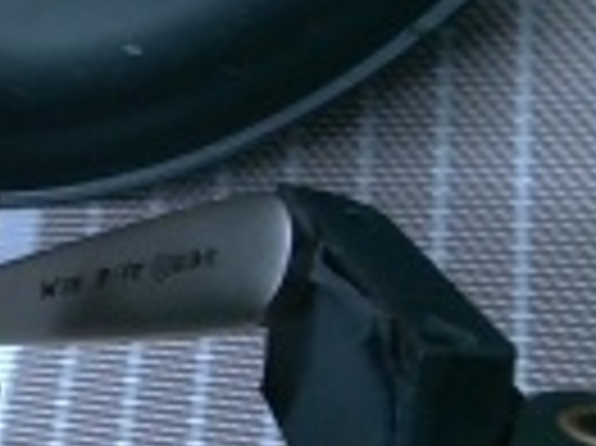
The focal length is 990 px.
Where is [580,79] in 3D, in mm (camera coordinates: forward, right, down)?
(182, 45, -24)

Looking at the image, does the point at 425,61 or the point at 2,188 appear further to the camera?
the point at 425,61

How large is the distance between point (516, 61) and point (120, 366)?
0.088 metres

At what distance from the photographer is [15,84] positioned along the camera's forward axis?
19.2 centimetres

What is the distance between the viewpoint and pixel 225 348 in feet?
0.588

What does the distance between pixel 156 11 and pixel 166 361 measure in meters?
0.068

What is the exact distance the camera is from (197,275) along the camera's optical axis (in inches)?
4.12

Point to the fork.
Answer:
[125, 284]

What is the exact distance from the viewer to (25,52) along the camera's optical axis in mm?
196

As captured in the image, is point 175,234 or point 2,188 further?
point 2,188

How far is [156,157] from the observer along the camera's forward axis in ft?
0.539

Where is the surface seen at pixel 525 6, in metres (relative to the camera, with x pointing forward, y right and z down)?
(0.187, 0.038, -0.038)

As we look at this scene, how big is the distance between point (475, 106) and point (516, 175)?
0.014 metres

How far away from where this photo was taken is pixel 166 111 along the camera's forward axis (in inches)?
6.93

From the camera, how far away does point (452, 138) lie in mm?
183

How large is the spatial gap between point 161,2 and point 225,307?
0.104 metres

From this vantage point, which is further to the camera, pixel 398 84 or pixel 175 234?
pixel 398 84

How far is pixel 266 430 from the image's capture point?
0.174m
